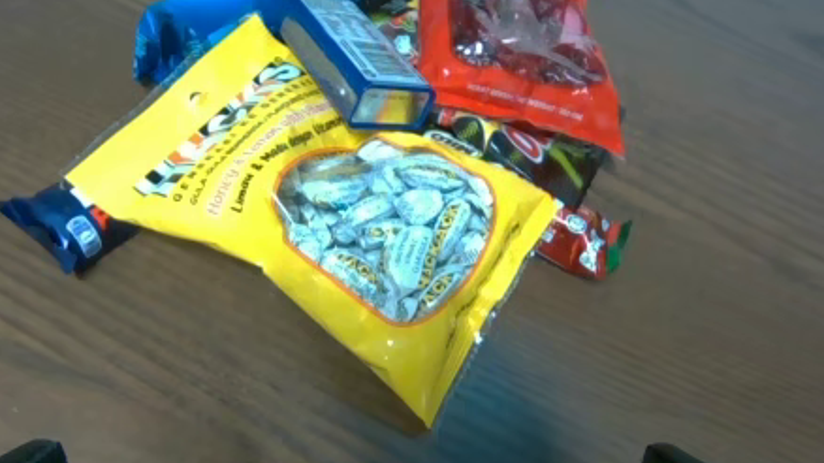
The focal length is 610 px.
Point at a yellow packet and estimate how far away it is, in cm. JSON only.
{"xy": [386, 226], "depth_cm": 22.3}
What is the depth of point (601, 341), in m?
0.25
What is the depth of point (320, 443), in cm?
20.6
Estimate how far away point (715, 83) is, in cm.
38.0
